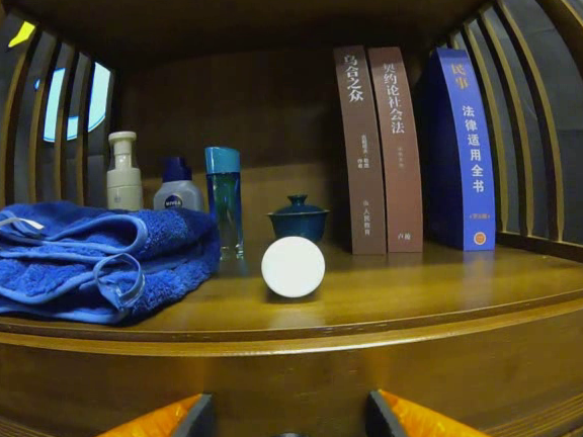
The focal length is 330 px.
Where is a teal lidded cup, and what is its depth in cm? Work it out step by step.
Position in the image: (299, 219)
Opposite edges: (269, 215), (326, 219)
Span in pixels = sqrt((326 - 269)^2 + (219 - 215)^2) = 57 px
Physical span ≈ 6.4 cm
Distance from the camera = focal length * physical span / span in pixels = 330 * 6.4 / 57 = 37.1 cm
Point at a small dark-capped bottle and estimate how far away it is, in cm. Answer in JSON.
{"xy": [178, 187], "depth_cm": 36.2}
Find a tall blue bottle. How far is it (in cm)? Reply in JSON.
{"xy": [226, 200], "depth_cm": 35.4}
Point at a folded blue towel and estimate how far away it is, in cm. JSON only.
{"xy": [87, 260], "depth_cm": 15.6}
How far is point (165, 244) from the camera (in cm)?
19.2
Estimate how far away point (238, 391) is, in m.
0.129
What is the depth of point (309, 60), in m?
0.422
